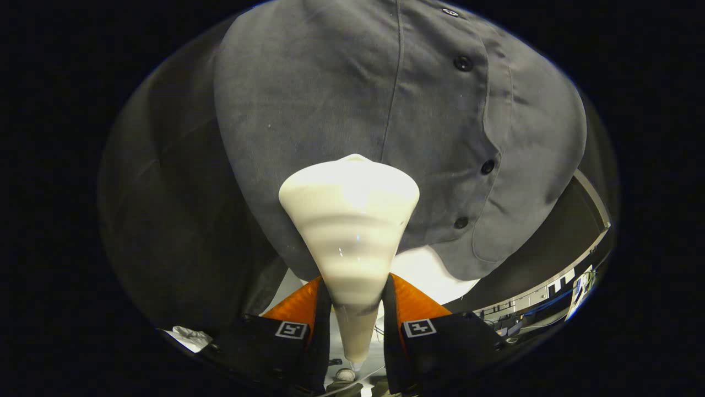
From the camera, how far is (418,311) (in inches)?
3.12

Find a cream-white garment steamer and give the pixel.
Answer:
(351, 220)

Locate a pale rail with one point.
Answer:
(597, 199)

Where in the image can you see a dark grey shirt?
[341, 87]
